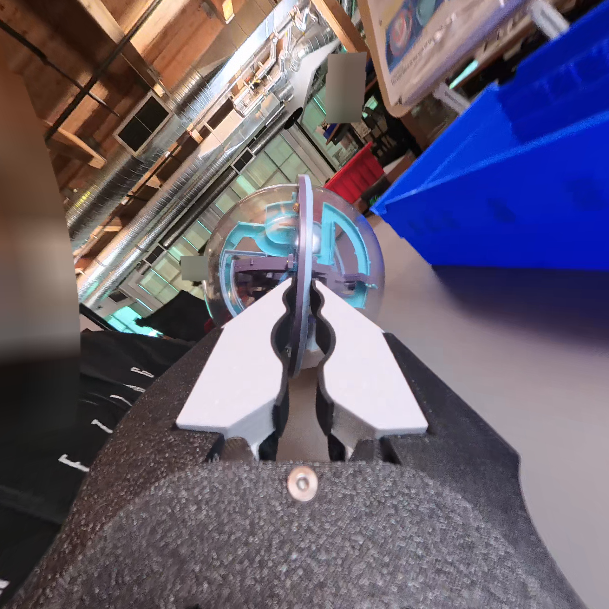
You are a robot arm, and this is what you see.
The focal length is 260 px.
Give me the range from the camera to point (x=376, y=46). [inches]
approximately 17.7 inches
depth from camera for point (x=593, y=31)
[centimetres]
approximately 21.9 centimetres
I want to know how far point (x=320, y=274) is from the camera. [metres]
approximately 0.153 metres
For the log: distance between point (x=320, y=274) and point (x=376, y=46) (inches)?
approximately 21.3 inches
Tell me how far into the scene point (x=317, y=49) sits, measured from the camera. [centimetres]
approximately 456.7 centimetres
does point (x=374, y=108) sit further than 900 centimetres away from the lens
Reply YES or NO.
NO
